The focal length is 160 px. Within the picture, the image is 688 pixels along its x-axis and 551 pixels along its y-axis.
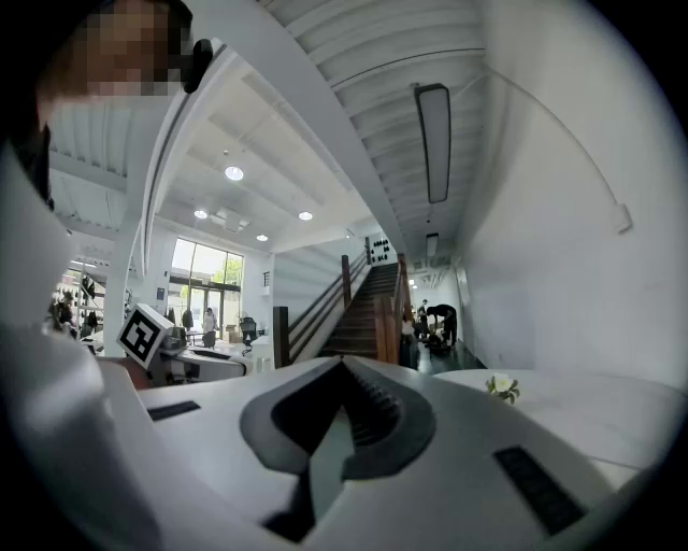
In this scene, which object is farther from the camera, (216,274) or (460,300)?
(216,274)

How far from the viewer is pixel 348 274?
13.104 feet

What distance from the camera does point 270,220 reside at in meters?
6.56

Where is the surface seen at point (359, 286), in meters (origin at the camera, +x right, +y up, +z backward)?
(0.380, -0.278, -4.577)

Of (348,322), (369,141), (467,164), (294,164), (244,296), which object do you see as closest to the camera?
(369,141)

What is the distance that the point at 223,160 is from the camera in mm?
3593

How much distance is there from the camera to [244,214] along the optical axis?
19.491 ft

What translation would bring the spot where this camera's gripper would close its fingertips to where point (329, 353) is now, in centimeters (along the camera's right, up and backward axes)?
(-26.5, -118.9, -237.3)

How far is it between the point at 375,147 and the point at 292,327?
7.835ft

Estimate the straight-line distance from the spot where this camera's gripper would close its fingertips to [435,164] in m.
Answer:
1.53

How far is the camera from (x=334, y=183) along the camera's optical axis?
5.36 meters

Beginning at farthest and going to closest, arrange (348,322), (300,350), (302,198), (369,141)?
(302,198) > (348,322) > (300,350) > (369,141)

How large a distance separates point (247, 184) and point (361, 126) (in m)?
5.51

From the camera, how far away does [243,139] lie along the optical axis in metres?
3.17

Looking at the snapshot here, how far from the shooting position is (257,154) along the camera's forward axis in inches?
148.26

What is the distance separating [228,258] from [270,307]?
6.88m

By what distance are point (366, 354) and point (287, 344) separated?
110.6cm

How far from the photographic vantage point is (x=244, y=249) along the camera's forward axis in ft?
24.49

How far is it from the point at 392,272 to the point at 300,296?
128.44 inches

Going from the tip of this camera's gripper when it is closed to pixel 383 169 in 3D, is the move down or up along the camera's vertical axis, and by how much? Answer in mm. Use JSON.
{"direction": "up", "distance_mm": 1190}

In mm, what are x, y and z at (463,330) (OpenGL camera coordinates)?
(2935, -1344, -3416)

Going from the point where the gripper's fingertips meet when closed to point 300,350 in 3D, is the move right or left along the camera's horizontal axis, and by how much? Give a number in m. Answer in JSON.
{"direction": "left", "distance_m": 0.678}

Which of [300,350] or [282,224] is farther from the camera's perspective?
[282,224]

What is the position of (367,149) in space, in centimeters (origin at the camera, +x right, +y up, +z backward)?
(19.2, 117.8, -125.7)

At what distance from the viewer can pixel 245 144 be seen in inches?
131.85

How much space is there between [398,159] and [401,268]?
2.10 m
